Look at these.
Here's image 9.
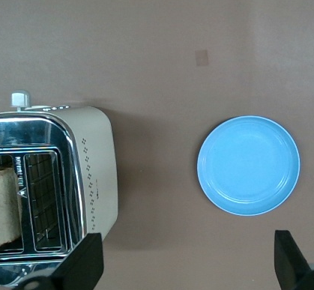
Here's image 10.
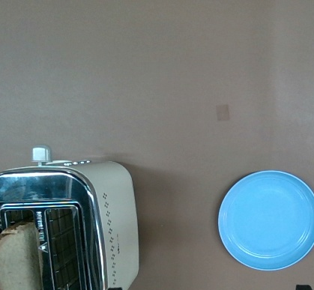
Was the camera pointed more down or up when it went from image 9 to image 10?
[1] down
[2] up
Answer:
[2] up
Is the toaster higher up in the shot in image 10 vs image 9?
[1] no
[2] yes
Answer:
[1] no
